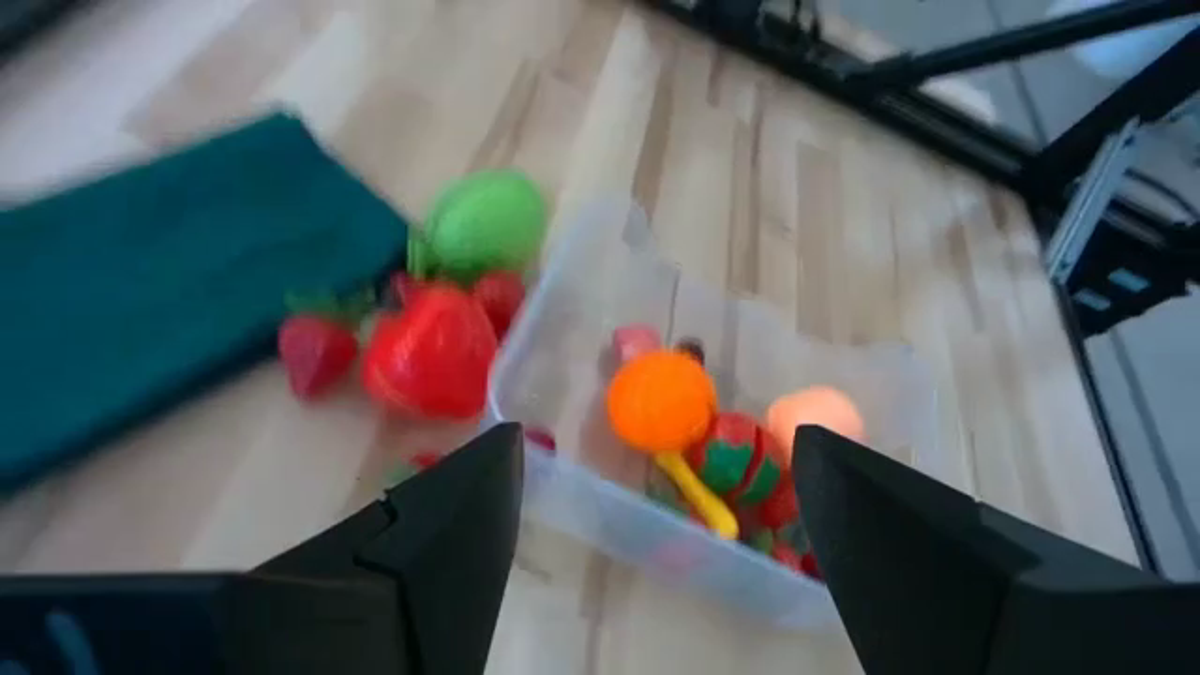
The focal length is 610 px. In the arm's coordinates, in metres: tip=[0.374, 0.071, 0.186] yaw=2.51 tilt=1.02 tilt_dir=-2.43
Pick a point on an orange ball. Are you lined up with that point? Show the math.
Orange ball: pixel (660, 398)
Where the gripper would land if lowered straight down: (483, 634)
Gap right in the image ≈ 0.061 m
Gap up in the image ≈ 0.095 m
Image right, in the arm's axes = (cos(yaw), sin(yaw)) = (cos(2.51), sin(2.51)) = (-0.807, 0.590)
Image up, in the arm's axes = (-sin(yaw), cos(yaw)) = (-0.590, -0.807)
Move = gap right × image right + gap up × image up = 0.061 × (-0.807, 0.590) + 0.095 × (-0.590, -0.807) = (-0.105, -0.041) m
New position = tip + move = (0.374, 0.071) + (-0.105, -0.041) = (0.269, 0.030) m
Distance to move = √((-0.105)² + (-0.041)²) = 0.113 m
Lined up (within 0.02 m)? 0.113 ≥ 0.02, so no
